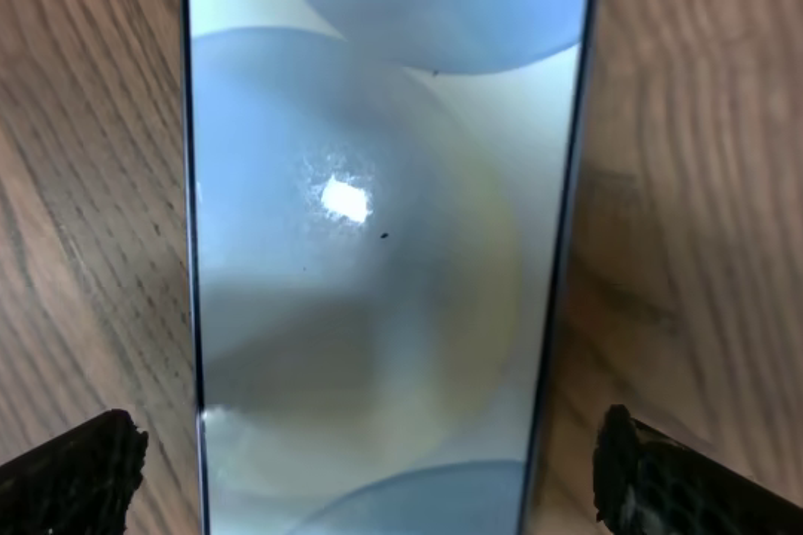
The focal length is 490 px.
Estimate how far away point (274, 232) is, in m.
0.10
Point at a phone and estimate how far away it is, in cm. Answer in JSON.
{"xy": [384, 110], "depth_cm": 9.2}
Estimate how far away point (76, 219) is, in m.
0.11
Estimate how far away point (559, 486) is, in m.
0.12
